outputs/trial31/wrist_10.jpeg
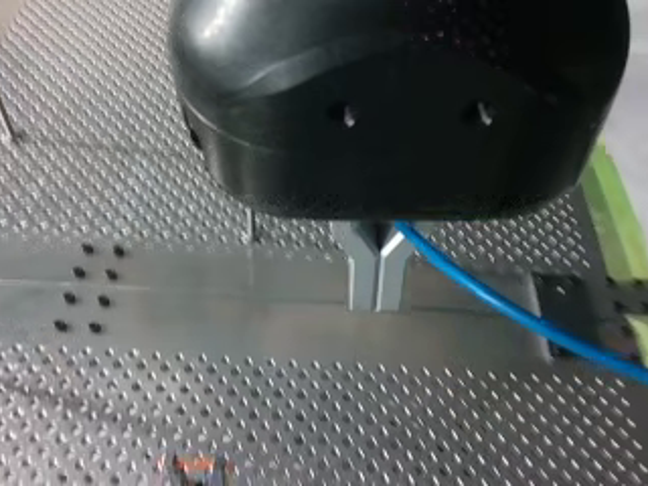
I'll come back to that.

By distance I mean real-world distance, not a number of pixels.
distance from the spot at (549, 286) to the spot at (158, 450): 40.2 cm
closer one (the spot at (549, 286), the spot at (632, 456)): The spot at (632, 456)
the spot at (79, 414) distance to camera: 50.5 cm
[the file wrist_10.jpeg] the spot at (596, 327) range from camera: 59.6 cm
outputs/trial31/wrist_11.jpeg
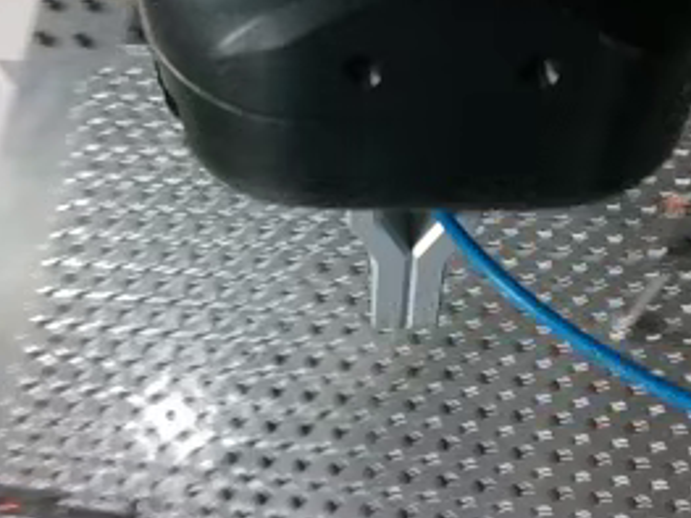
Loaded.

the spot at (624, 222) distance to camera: 48.2 cm
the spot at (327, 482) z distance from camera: 44.5 cm
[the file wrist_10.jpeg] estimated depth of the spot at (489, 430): 52.3 cm
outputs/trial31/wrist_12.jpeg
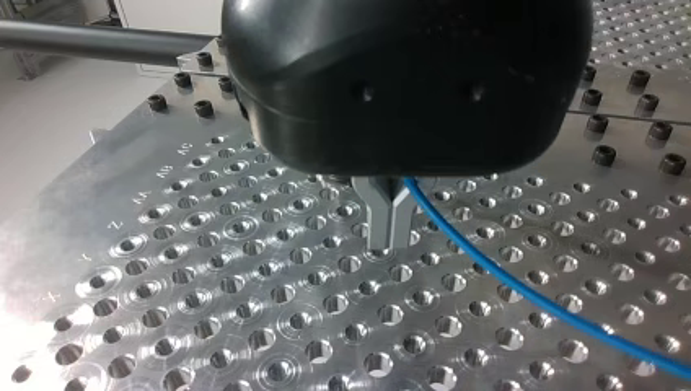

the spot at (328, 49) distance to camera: 7.4 cm
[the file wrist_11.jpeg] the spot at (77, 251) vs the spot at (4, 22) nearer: The spot at (77, 251)
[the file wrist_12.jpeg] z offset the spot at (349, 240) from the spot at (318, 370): 4.6 cm
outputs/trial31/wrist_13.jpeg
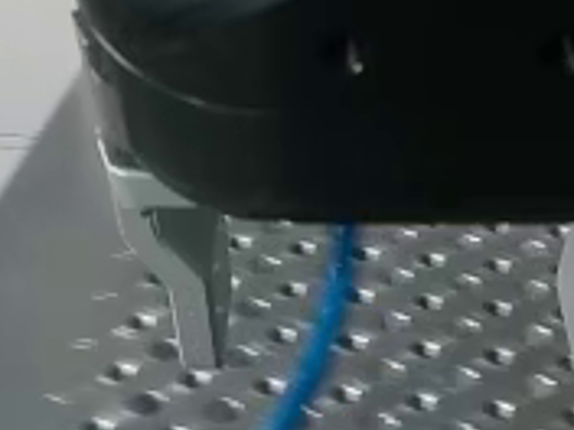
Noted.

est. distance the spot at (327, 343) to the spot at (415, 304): 3.3 cm
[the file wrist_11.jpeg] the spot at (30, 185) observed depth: 53.4 cm
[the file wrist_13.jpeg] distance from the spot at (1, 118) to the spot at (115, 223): 130.2 cm
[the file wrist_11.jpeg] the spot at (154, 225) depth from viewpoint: 51.4 cm
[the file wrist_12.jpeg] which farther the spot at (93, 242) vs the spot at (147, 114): The spot at (147, 114)
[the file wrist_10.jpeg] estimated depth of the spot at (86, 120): 73.0 cm
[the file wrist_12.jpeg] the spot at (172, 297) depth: 18.1 cm
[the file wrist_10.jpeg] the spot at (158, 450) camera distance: 49.1 cm
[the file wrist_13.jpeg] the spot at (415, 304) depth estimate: 28.5 cm
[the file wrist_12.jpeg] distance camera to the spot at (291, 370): 15.9 cm
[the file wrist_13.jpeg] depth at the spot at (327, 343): 26.7 cm
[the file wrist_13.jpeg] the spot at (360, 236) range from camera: 31.1 cm
